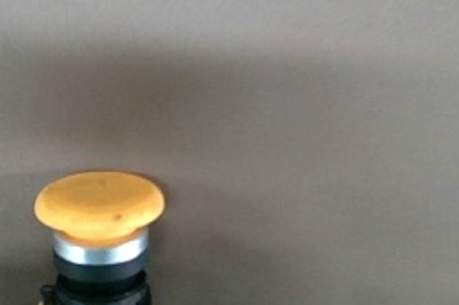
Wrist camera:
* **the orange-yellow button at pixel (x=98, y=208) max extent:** 4 cm
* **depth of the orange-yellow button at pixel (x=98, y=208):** 20 cm
